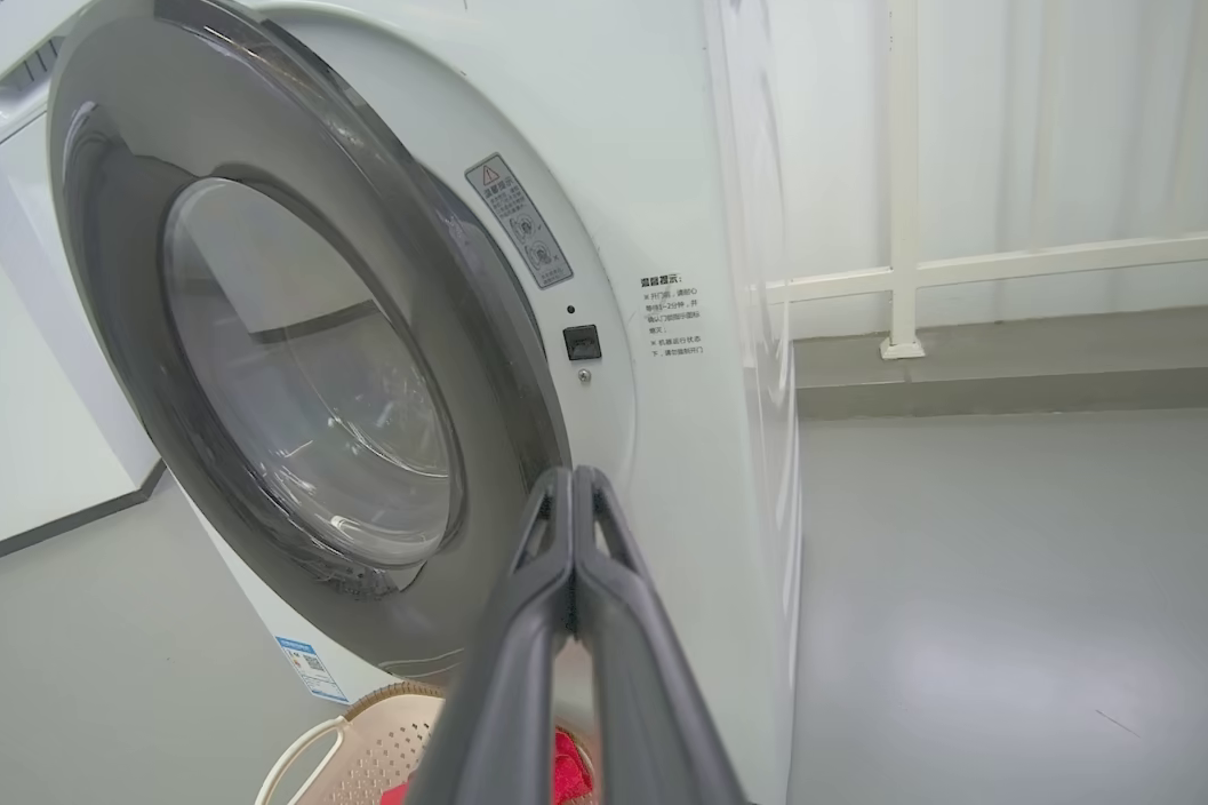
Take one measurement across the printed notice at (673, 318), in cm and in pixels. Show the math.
Actual span ≈ 4.7 cm
Opposite edges: (669, 273), (678, 357)
Span in pixels = √((678 - 669)² + (357 - 273)²) = 84 px
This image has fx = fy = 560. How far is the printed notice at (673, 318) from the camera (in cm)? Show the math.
Distance from the camera = focal length · actual span / span in pixels = 560 · 4.7 / 84 = 31.3 cm
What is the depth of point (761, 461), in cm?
34.9
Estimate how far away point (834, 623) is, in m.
0.644
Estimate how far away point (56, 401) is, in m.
1.513
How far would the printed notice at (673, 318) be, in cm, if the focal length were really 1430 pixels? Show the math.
Distance from the camera = focal length · actual span / span in pixels = 1430 · 4.7 / 84 = 80.0 cm
